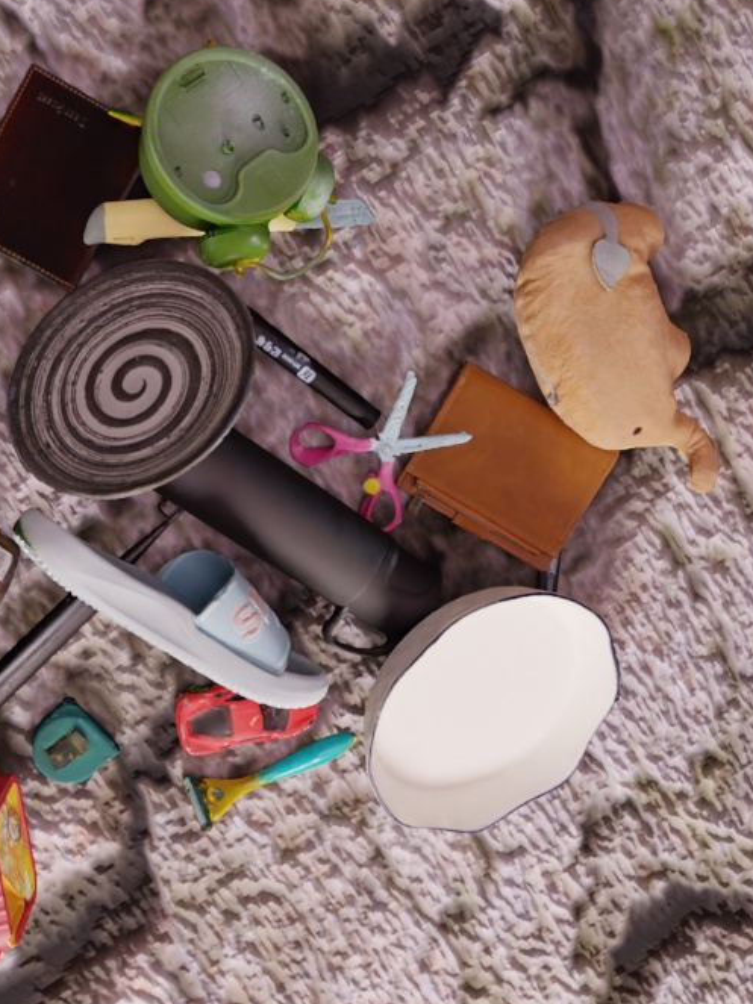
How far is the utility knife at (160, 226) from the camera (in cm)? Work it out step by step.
Edges: (84, 228), (370, 207)
Actual size across the line of sight ≈ 19.5 cm
Size in the image = √((370 - 84)² + (228 - 207)²) = 287 px
Focal length ≈ 1390 px
Depth = focal length · actual size / size in the image = 1390 · 19.5 / 287 = 94.4 cm
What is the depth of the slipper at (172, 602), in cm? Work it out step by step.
Edges: (21, 513), (326, 693)
Actual size across the line of sight ≈ 24.0 cm
Size in the image = √((326 - 21)² + (693 - 513)²) = 354 px
Depth = focal length · actual size / size in the image = 1390 · 24.0 / 354 = 94.2 cm
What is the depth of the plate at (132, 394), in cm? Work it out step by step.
Edges: (8, 380), (251, 378)
Actual size across the line of sight ≈ 15.9 cm
Size in the image = √((251 - 8)² + (380 - 378)²) = 243 px
Depth = focal length · actual size / size in the image = 1390 · 15.9 / 243 = 91.0 cm
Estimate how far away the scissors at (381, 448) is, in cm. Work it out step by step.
Edges: (463, 431), (382, 529)
Actual size across the line of sight ≈ 8.9 cm
Size in the image = √((463 - 382)² + (529 - 431)²) = 127 px
Depth = focal length · actual size / size in the image = 1390 · 8.9 / 127 = 97.4 cm
